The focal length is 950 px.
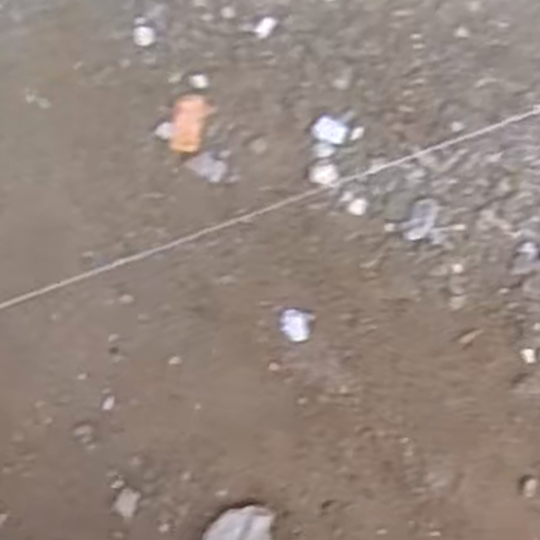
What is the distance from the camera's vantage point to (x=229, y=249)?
1.505 ft

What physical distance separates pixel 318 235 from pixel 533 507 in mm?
159

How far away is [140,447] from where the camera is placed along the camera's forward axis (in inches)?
17.62

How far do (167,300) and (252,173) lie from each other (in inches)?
2.85

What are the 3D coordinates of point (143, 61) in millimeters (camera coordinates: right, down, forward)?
(-59, -100, 485)

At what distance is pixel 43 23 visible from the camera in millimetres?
499

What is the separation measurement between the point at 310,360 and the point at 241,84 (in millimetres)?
138

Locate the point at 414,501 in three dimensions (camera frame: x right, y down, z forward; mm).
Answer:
(64, 104, 417)

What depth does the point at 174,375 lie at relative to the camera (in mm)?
451

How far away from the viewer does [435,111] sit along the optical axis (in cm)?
45.0

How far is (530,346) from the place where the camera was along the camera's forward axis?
0.417 meters

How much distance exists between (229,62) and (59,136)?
0.090 metres

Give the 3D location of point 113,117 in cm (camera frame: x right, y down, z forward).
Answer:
(-7.4, -7.3, 48.1)

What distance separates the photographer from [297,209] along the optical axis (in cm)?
45.4

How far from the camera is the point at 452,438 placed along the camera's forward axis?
0.417 m

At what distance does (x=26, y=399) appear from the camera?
46.9 centimetres

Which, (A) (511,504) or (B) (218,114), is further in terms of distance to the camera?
(B) (218,114)

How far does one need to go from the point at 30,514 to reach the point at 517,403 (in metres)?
0.232

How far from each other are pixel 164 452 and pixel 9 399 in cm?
8.2
